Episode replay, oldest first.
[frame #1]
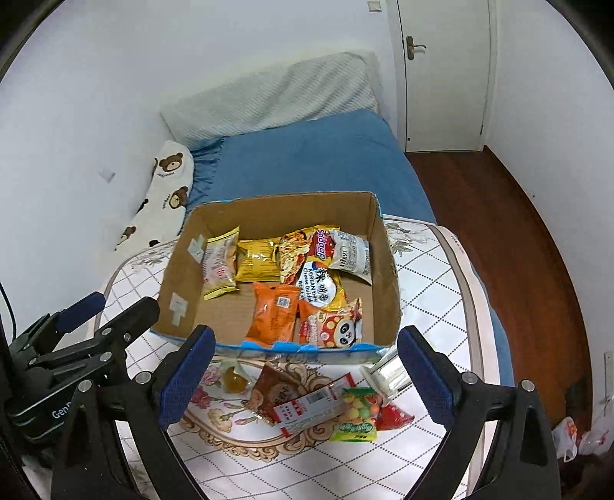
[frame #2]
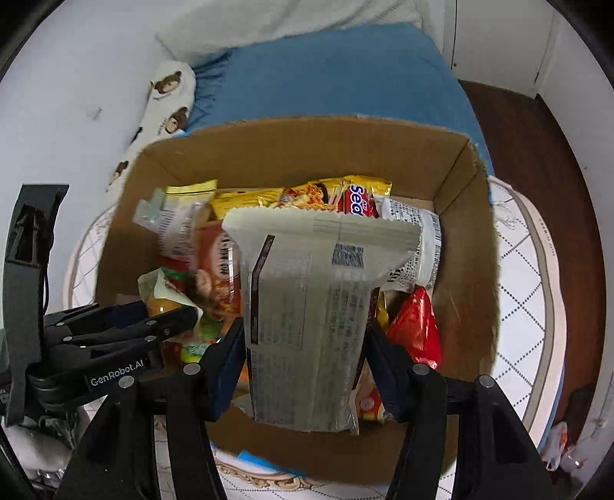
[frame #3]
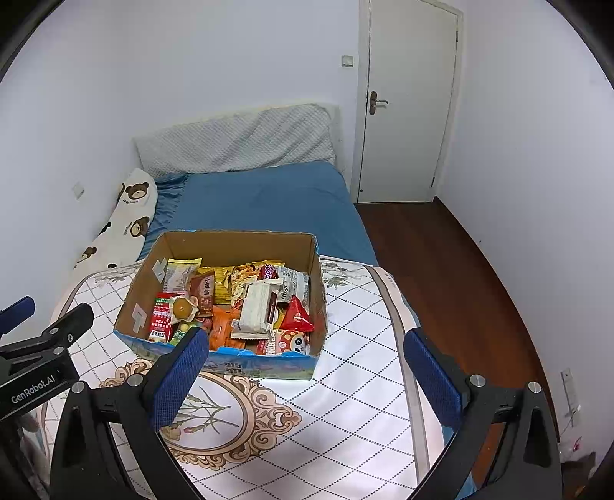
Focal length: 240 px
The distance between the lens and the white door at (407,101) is fifty-three inches.
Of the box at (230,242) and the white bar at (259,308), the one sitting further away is the box.
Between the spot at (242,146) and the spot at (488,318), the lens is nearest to the spot at (488,318).
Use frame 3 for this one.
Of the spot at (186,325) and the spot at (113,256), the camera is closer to the spot at (186,325).
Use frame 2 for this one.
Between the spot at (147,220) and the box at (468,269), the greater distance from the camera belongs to the spot at (147,220).
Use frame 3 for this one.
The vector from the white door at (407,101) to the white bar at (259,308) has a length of seventy-one inches.
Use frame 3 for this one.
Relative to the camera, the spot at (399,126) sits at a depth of sixty inches.
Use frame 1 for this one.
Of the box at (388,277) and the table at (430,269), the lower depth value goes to the box.
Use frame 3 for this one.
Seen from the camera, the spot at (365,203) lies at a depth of seventy-nine inches.
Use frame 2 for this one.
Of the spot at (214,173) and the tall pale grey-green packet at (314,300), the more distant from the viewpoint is the spot at (214,173).
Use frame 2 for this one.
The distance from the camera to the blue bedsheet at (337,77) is twenty-eight inches.
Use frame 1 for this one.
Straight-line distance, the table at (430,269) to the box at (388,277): five inches.
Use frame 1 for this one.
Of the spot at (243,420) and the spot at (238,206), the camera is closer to the spot at (243,420).
